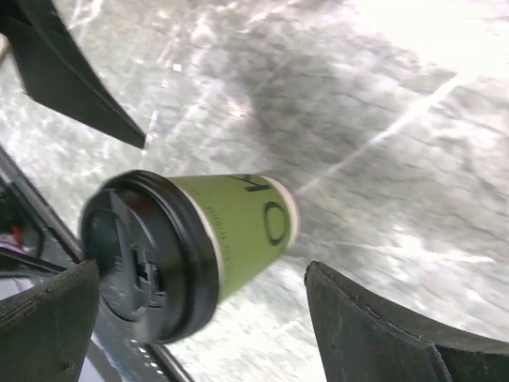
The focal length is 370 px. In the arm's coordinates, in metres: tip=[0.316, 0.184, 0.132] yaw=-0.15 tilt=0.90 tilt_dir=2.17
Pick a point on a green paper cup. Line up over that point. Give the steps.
Green paper cup: at (176, 243)
Spot straight below the gripper: (331, 215)
Gap right in the picture ≈ -0.017 m
Gap up in the picture ≈ 0.007 m (measured parallel to the ground, though from here the point appears below the landing spot)
Picture right, in the arm's axes = (cos(yaw), sin(yaw)) = (cos(-0.15), sin(-0.15)) = (0.989, -0.149)
Picture up, in the arm's axes = (-sin(yaw), cos(yaw)) = (0.149, 0.989)
Move = gap right × picture right + gap up × picture up = -0.017 × (0.989, -0.149) + 0.007 × (0.149, 0.989) = (-0.016, 0.009) m
Target = tip + move = (0.316, 0.184) + (-0.016, 0.009) = (0.300, 0.193) m
Length of the move = √((-0.016)² + 0.009²) = 0.018 m
Lined up before moving (within 0.02 m)? 0.018 < 0.02, so yes
